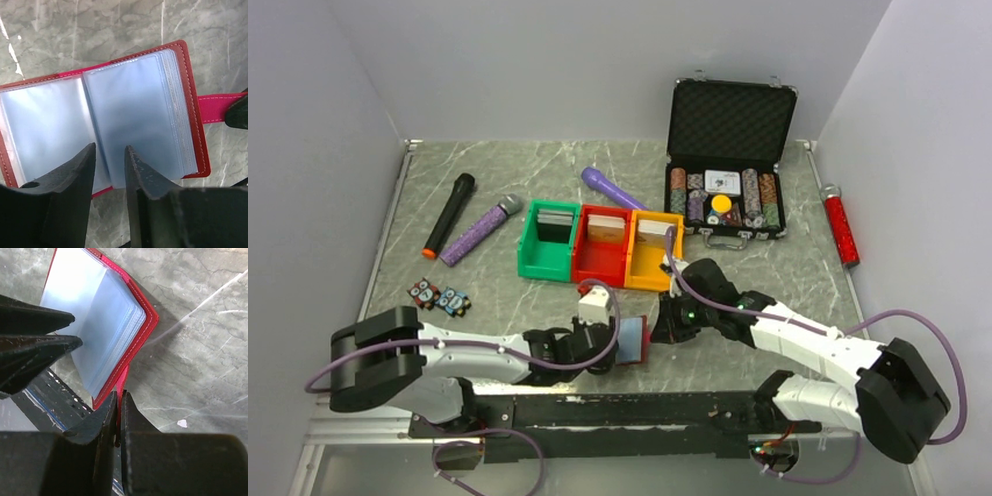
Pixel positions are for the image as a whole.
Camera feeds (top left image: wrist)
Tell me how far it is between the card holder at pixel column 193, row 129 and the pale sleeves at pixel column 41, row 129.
about 11.0 cm

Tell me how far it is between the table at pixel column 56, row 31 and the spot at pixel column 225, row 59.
about 16.4 cm

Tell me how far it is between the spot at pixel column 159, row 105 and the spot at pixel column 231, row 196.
about 11.7 cm

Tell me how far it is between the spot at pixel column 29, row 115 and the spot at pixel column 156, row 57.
about 9.8 cm

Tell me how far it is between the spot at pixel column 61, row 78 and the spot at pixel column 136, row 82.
about 5.6 cm

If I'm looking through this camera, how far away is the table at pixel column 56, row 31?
about 15.6 cm

